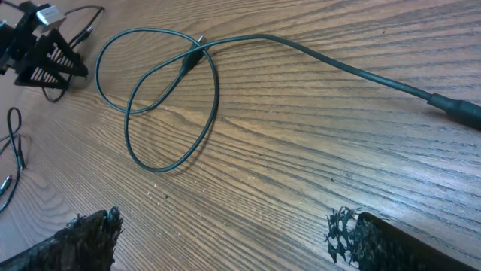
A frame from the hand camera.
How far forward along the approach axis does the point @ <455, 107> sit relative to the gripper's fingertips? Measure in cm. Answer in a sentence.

The approach-axis offset between the TCP and the point @ <455, 107> is 5.1 cm.

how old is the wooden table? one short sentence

Can't tell its age from the photo.

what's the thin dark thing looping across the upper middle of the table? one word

cable

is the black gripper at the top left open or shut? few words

open, fingers spread apart

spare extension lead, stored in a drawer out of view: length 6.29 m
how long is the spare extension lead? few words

6.29 m

